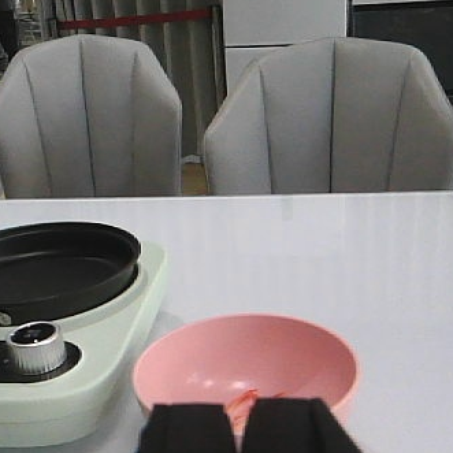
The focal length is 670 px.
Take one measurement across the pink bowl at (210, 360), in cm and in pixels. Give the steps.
Physical size ≈ 12.9 cm
Edges: (139, 360), (358, 370)
Size in pixels = √((358 − 139)² + (370 − 360)²) = 219 px
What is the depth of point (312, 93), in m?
1.336
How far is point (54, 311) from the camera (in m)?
0.457
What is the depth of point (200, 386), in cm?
43.3
